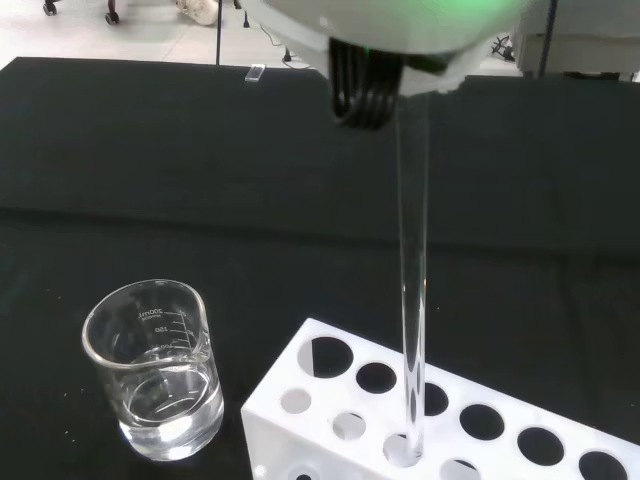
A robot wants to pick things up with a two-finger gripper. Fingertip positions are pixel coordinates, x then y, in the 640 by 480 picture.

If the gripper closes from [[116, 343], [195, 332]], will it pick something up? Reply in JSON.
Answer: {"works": false, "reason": "too_narrow"}

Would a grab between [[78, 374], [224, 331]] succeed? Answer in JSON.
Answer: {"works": true}

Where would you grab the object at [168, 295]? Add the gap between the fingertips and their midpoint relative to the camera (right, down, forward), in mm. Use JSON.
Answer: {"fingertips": [[75, 383], [227, 329]], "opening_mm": 90, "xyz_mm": [-100, 68, 364]}

